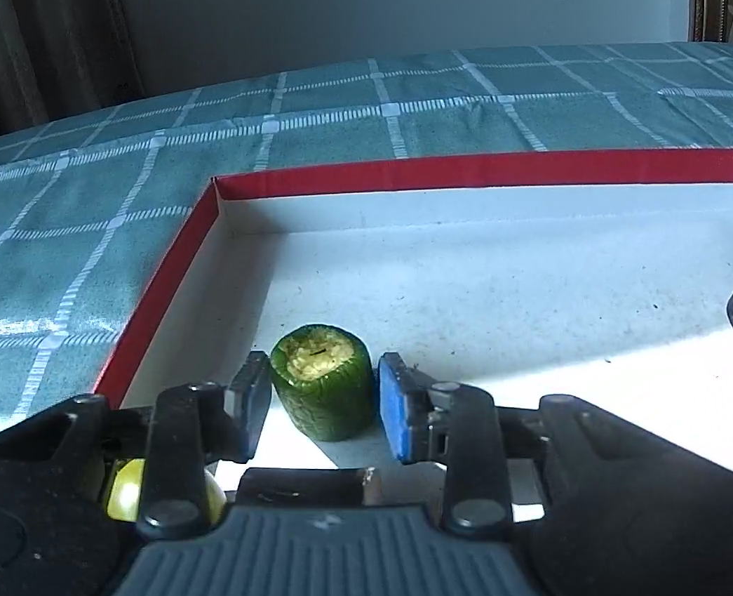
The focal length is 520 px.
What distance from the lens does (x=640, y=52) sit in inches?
18.63

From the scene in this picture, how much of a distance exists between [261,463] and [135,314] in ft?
0.232

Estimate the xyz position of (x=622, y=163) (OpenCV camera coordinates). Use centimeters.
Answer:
(13.0, -6.4, 23.5)

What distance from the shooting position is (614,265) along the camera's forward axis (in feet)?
0.717

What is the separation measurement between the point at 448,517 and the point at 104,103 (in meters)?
1.236

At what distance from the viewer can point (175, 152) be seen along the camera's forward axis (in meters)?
0.361

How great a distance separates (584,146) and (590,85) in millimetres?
131

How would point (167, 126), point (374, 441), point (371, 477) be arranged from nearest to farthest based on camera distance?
point (371, 477) < point (374, 441) < point (167, 126)

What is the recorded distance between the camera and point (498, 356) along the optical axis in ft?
0.624

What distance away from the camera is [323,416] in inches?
6.02

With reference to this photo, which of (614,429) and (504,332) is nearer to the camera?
(614,429)

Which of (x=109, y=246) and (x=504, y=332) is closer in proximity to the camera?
(x=504, y=332)

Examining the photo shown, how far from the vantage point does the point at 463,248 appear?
0.779 feet

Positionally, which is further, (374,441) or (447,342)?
(447,342)

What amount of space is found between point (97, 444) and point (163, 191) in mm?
272

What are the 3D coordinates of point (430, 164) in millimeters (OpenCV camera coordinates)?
(31, -63, 243)

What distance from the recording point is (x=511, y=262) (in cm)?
22.8

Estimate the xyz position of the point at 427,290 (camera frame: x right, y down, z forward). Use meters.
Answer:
(0.026, -0.003, 0.220)

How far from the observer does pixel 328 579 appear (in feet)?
0.176

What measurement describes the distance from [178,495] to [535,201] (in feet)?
0.731

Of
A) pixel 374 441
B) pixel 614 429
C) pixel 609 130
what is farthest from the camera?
pixel 609 130

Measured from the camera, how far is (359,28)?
0.968 m

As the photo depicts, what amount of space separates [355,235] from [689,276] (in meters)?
0.163
